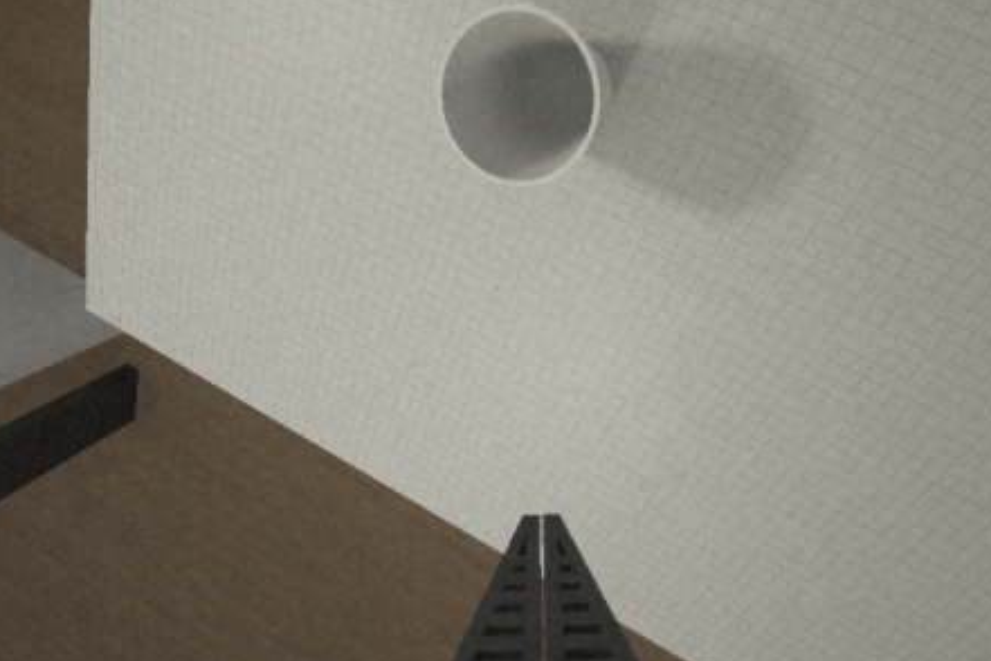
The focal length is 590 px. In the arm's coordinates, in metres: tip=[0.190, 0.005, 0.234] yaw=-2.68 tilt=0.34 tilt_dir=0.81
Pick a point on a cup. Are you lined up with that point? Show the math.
Cup: at (520, 95)
Spot straight below the gripper: (663, 235)
Offset right in the picture ≈ -0.099 m
Offset up in the picture ≈ 0.092 m
Picture right, in the arm's axes = (cos(yaw), sin(yaw)) = (cos(-2.68), sin(-2.68)) = (-0.895, -0.445)
Picture up, in the arm's axes = (-sin(yaw), cos(yaw)) = (0.445, -0.895)
Move = offset right × picture right + offset up × picture up = -0.099 × (-0.895, -0.445) + 0.092 × (0.445, -0.895) = (0.130, -0.038) m
Goal = tip + move = (0.190, 0.005) + (0.130, -0.038) = (0.320, -0.033) m
Length of the move = √(0.130² + (-0.038)²) = 0.135 m
Lined up (within 0.02 m)? 0.135 ≥ 0.02, so no
